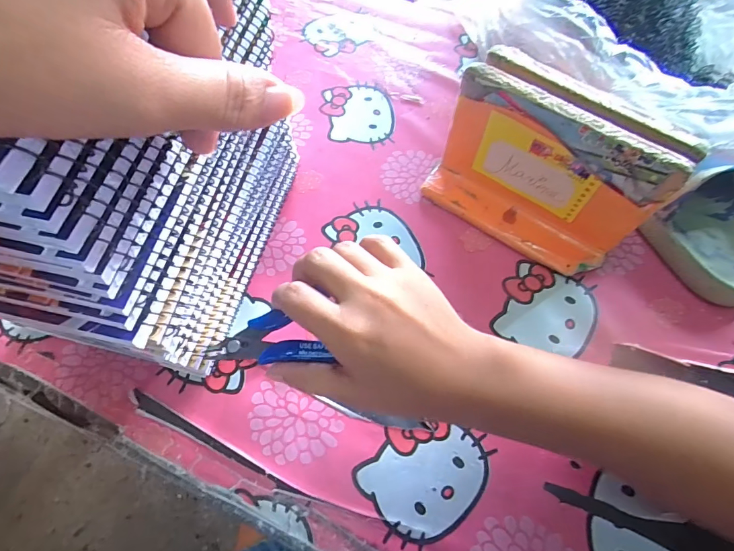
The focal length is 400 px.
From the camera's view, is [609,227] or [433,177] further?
[433,177]

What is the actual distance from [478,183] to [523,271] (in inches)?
3.45

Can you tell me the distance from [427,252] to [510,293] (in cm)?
7.5

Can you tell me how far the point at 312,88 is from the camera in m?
0.424

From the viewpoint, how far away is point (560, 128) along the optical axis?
26.8 cm

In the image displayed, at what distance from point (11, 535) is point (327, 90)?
1.334 metres

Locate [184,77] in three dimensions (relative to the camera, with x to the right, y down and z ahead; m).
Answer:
(-0.050, -0.055, 0.109)

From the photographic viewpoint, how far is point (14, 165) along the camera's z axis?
104 millimetres

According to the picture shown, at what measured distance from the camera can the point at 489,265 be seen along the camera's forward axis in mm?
330

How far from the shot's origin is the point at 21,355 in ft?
0.969

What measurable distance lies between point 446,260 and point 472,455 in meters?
0.151

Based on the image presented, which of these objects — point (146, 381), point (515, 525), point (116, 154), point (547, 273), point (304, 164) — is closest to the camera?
point (116, 154)

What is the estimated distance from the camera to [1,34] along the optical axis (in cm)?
8.1

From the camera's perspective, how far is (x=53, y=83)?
8.9cm

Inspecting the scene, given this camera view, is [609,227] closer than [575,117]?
No

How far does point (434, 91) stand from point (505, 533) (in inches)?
15.62

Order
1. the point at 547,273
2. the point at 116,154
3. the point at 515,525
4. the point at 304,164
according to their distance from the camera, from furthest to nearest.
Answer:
the point at 304,164, the point at 547,273, the point at 515,525, the point at 116,154

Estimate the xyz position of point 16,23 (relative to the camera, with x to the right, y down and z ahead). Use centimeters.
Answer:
(-7.2, -5.2, 8.1)

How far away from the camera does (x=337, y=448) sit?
27.1cm

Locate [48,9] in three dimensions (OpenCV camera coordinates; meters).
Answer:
(-0.067, -0.056, 0.084)

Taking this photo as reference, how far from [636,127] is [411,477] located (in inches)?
10.65

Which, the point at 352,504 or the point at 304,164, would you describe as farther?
the point at 304,164

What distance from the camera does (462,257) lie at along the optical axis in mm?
336
